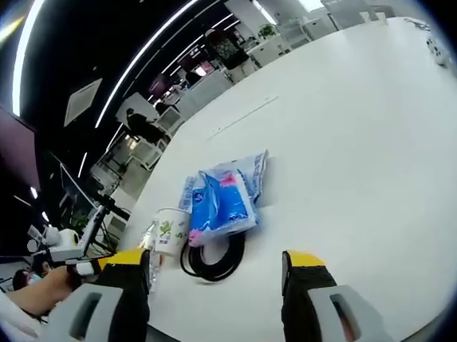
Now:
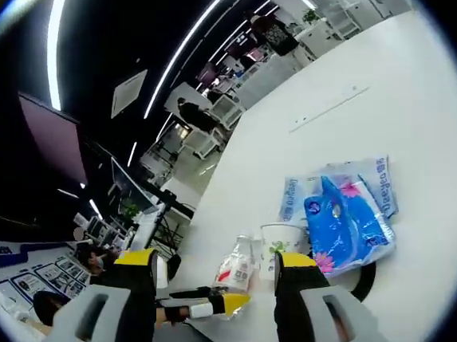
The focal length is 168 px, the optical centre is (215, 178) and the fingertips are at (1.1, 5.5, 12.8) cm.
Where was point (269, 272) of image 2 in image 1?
[160, 245]
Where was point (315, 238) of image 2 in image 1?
[194, 219]
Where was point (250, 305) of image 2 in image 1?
[160, 281]
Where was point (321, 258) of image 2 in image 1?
[194, 232]
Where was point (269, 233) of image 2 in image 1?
[162, 216]
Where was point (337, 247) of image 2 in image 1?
[206, 224]
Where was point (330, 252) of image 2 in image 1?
[201, 228]
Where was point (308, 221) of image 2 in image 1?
[192, 207]
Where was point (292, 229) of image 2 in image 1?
[178, 212]
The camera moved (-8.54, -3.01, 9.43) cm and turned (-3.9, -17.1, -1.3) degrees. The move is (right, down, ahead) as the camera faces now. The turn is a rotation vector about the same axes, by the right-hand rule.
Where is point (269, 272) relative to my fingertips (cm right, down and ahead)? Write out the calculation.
Match in image 1: (160, 245)
Lens distortion: too large to triangulate
Estimated depth ≈ 18.9 cm
Right of the camera ≈ 7.2 cm
Down from the camera ≈ 12.4 cm
From the fingertips = (right, down, depth) - fingertips = (7.2, 12.4, 18.9) - (1.1, 5.5, 12.8) = (6.1, 6.9, 6.1) cm
If I closed now, would that point be between the fingertips? no
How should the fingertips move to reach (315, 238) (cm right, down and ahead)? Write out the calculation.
Match in image 1: (194, 219)
Lens distortion: too large to triangulate
Estimated depth ≈ 18.2 cm
Right of the camera ≈ 13.1 cm
Down from the camera ≈ 7.9 cm
From the fingertips = (right, down, depth) - fingertips = (13.1, 7.9, 18.2) - (1.1, 5.5, 12.8) = (12.0, 2.4, 5.4) cm
If I closed now, would that point be between the fingertips? no
